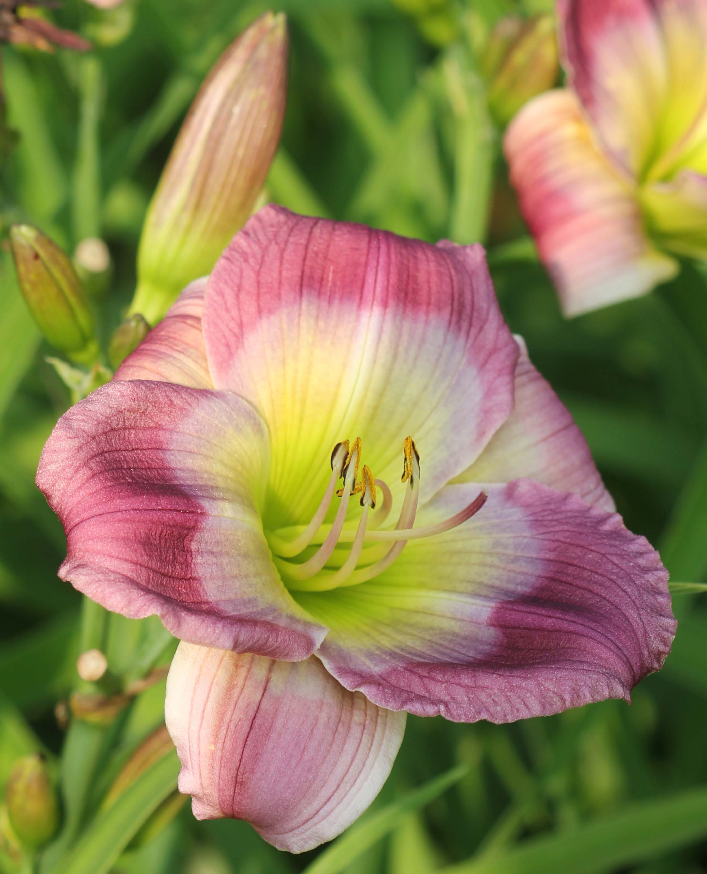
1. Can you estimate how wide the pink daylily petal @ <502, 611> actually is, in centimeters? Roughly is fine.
roughly 4 centimeters
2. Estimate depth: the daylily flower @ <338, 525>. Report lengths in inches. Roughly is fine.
It's 10 inches away.
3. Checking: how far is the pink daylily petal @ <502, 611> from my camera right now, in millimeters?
The depth is 258 millimeters.
